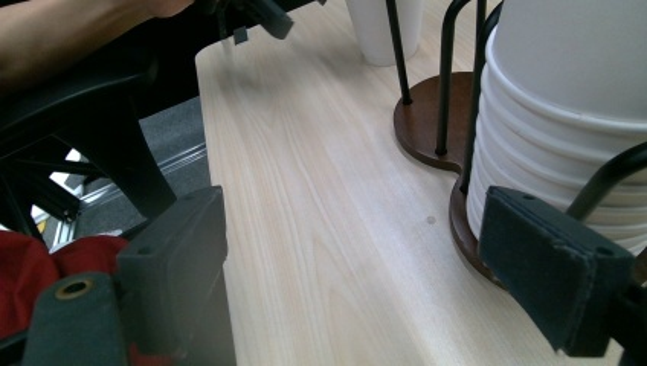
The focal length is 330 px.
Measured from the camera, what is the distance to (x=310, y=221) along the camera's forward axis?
0.830ft

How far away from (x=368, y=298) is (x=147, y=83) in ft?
1.076

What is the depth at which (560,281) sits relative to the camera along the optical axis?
2.63 inches

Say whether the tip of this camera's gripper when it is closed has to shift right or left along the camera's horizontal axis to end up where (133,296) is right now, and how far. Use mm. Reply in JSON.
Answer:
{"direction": "left", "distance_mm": 46}

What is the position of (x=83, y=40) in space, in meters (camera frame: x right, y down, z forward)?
(-0.255, -0.151, 0.349)

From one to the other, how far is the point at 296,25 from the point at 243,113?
184 mm

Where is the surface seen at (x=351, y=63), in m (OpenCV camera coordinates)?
(0.032, -0.133, 0.368)

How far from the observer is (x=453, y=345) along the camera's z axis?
0.588 feet

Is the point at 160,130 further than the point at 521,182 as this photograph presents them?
Yes

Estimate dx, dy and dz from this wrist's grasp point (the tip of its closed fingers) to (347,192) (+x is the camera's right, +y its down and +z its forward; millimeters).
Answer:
(10, 2, 148)

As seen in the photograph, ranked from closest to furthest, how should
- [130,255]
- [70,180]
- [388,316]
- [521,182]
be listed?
[130,255] → [521,182] → [388,316] → [70,180]

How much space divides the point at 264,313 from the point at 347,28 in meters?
0.354

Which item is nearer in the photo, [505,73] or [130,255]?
[130,255]

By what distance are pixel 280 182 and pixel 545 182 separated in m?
0.201

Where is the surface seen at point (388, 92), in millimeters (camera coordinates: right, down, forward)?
(64, -88, 322)

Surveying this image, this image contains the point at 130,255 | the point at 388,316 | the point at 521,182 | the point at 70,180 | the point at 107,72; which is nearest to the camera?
the point at 130,255

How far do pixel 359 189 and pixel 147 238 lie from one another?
0.654ft

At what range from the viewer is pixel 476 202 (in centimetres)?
18.5

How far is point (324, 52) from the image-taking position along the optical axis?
39.8 centimetres

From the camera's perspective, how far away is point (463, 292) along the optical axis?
0.639ft

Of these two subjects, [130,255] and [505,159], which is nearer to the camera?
[130,255]

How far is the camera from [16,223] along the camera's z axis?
116.4cm

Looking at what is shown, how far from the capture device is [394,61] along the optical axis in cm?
34.6

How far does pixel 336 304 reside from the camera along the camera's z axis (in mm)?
209

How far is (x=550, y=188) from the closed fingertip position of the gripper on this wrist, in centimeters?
8.0

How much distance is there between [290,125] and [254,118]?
5.0cm

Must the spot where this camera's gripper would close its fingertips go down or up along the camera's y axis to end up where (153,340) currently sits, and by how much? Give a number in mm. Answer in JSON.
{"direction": "down", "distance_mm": 26}
